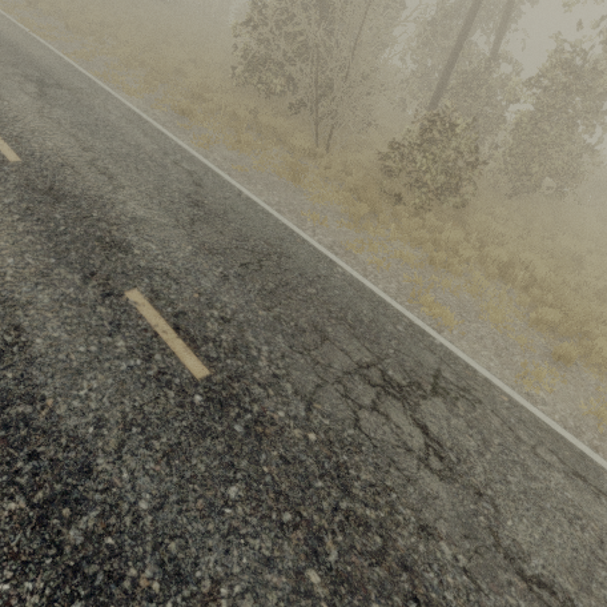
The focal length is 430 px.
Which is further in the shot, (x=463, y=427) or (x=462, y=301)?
(x=462, y=301)

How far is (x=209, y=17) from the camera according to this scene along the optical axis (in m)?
25.0

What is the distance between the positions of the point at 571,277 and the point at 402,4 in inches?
483

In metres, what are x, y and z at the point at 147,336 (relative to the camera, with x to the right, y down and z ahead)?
(-1.90, 0.38, 5.45)

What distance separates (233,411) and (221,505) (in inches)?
39.6

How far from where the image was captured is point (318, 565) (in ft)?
12.8

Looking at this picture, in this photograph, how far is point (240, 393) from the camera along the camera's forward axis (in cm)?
510

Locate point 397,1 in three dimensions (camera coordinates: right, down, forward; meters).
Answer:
(3.53, -11.34, 15.06)

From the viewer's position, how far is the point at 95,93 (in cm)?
1158

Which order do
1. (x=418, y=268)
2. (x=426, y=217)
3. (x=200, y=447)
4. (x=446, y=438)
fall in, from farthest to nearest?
(x=426, y=217) → (x=418, y=268) → (x=446, y=438) → (x=200, y=447)

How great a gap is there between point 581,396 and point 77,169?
9790 mm

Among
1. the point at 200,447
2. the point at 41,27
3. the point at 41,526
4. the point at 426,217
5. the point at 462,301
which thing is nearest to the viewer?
the point at 41,526

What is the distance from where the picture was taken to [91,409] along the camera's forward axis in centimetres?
459

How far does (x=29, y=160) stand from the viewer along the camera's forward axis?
7.99m

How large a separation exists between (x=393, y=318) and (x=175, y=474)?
13.4 ft

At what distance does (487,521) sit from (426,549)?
2.80 feet

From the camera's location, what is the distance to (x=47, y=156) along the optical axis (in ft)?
27.1

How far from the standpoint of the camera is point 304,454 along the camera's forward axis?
4678 millimetres

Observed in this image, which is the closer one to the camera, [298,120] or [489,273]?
[489,273]

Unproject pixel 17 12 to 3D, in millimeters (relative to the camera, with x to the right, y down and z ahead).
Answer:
(-11022, -11340, 16776)

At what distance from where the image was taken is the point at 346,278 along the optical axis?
300 inches

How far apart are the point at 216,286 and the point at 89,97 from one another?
8151 mm

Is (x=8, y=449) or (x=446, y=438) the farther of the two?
(x=446, y=438)
